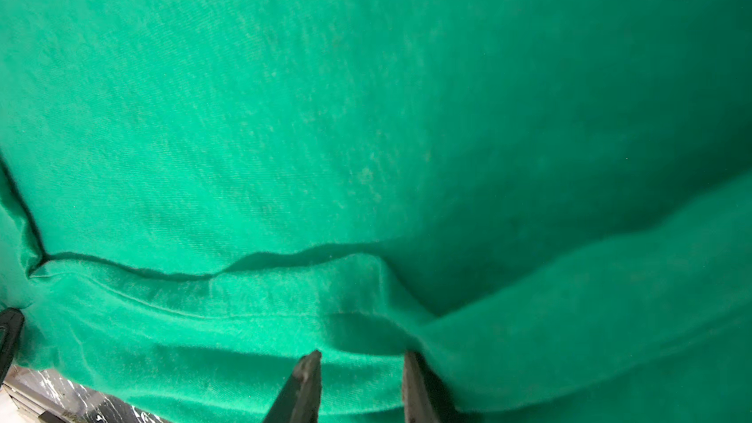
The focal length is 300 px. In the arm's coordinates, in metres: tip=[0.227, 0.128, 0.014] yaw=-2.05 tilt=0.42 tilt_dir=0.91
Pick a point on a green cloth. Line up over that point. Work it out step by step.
Green cloth: at (362, 145)
Going straight down, the gripper lands at: (375, 349)
Gap right in the image ≈ -0.007 m
Gap up in the image ≈ 0.065 m
Image right, in the arm's axes = (cos(yaw), sin(yaw)) = (cos(-2.05), sin(-2.05)) = (-0.461, -0.887)
Image up, in the arm's axes = (-sin(yaw), cos(yaw)) = (0.887, -0.461)
Move = gap right × image right + gap up × image up = -0.007 × (-0.461, -0.887) + 0.065 × (0.887, -0.461) = (0.061, -0.024) m
Goal = tip + move = (0.227, 0.128) + (0.061, -0.024) = (0.288, 0.104) m
Distance to move = √(0.061² + (-0.024)²) = 0.066 m
Lined up before the move (within 0.02 m)? 0.066 ≥ 0.02, so no
